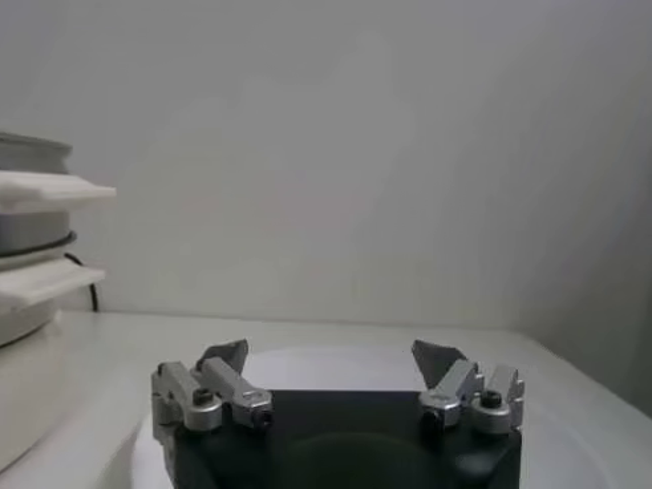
the spot at pixel <599, 238> observed depth - 64.9cm
the spot at pixel <576, 372> observed depth - 52.0cm
the spot at pixel <247, 97> observed depth - 59.3cm
the spot at pixel <425, 172> observed depth - 61.9cm
the spot at pixel <231, 253> observed depth - 62.3cm
the spot at pixel <603, 180> observed depth - 63.5cm
estimated depth of the spot at pixel <60, 293> - 26.4cm
straight-line distance the spot at pixel <231, 253> to the spot at pixel <576, 372> - 46.6cm
